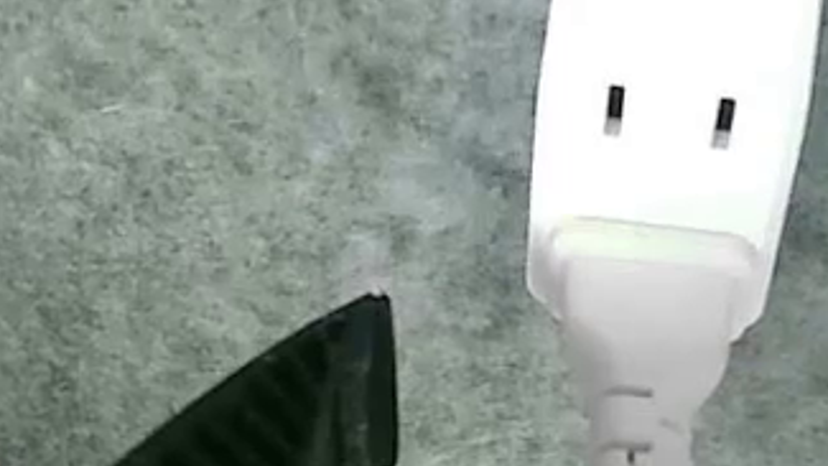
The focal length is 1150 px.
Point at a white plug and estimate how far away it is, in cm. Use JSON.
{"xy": [678, 64], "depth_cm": 12.3}
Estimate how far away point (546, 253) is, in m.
0.139
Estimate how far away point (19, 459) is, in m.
0.206
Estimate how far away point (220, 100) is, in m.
0.160
